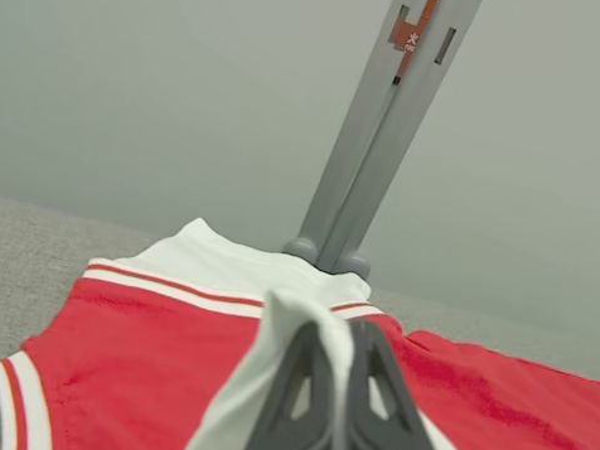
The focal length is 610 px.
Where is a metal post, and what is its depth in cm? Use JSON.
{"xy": [396, 88], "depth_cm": 61.9}
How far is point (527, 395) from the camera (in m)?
0.35
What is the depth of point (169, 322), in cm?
28.3
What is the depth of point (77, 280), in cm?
28.4
